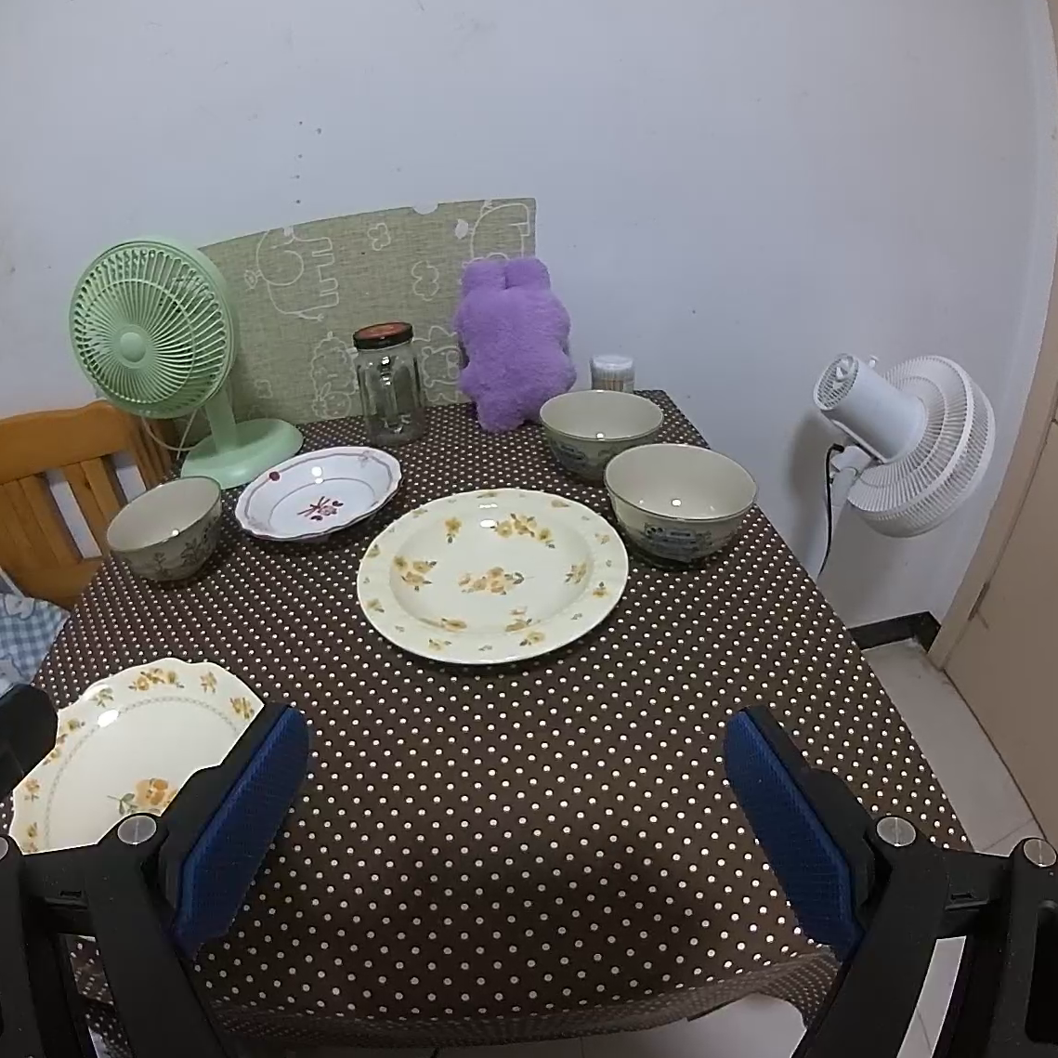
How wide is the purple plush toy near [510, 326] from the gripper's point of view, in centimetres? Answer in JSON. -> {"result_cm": 12.7}
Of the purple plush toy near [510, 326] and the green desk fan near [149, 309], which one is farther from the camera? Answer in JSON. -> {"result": "purple plush toy"}
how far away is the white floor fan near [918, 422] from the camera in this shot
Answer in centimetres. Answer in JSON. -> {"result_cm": 63.9}
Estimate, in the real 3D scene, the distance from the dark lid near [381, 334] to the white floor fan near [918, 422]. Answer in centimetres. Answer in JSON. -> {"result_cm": 71.8}
